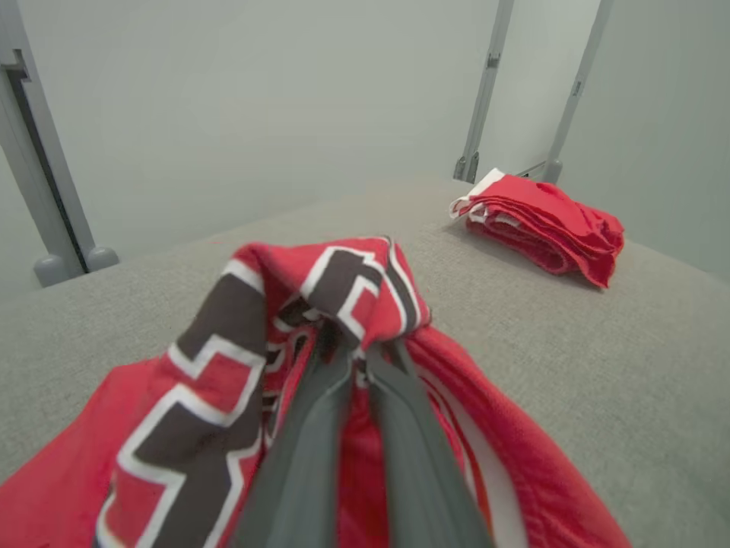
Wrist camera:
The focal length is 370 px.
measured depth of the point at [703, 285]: 14 inches
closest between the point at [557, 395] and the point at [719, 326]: the point at [557, 395]
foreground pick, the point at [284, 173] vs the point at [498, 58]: the point at [284, 173]
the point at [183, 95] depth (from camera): 22 inches
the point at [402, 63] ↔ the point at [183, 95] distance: 19 inches
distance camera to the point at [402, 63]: 33 inches
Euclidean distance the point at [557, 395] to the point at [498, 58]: 39 inches
